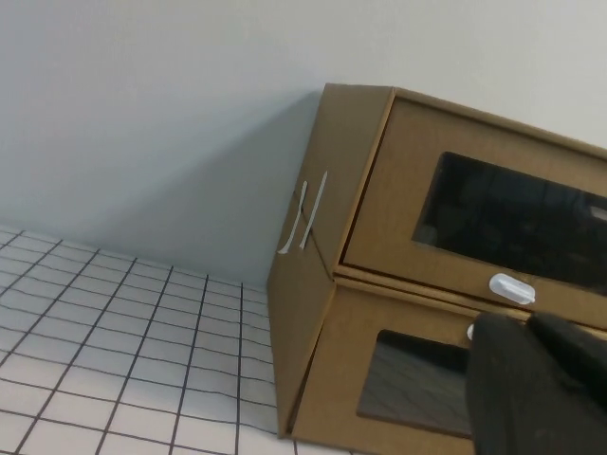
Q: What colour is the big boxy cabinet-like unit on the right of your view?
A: Brown
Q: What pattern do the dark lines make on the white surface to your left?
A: A grid
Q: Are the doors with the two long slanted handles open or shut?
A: Shut
Q: From the camera's point of view, is the pale wall at <142, 124> more than 100 cm away? Return a boolean.
A: False
